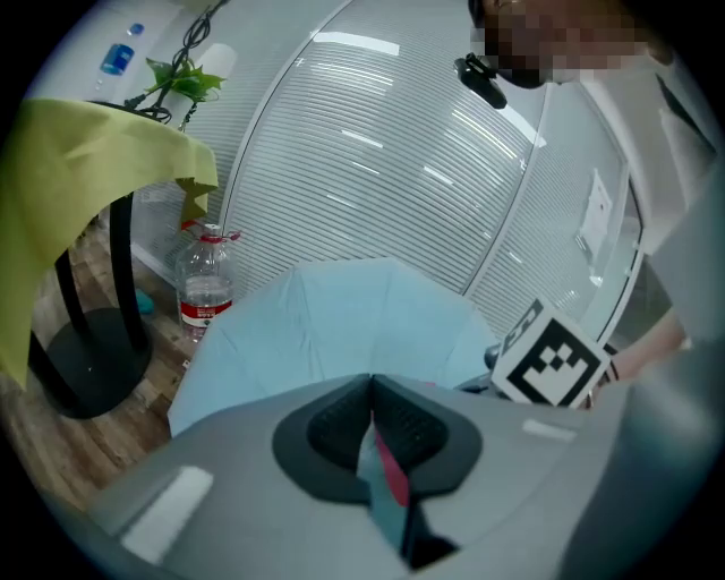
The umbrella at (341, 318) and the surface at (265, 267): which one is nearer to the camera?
umbrella at (341, 318)
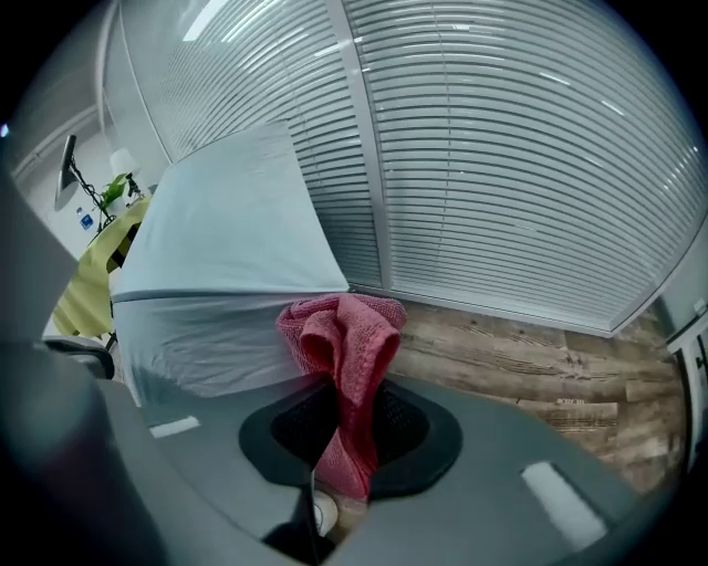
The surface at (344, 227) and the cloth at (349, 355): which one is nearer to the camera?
cloth at (349, 355)
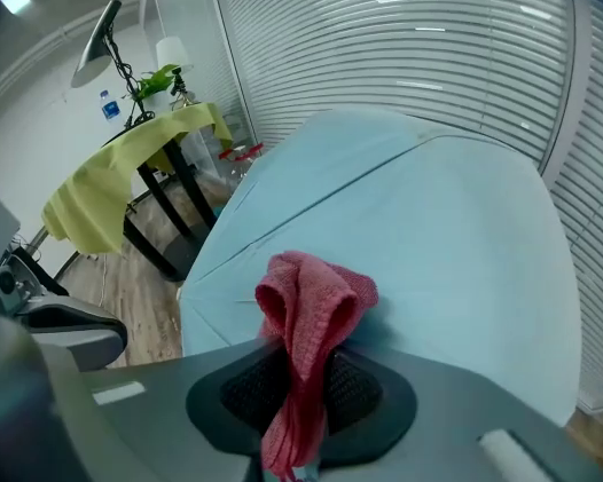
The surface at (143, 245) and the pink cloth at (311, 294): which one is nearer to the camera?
pink cloth at (311, 294)
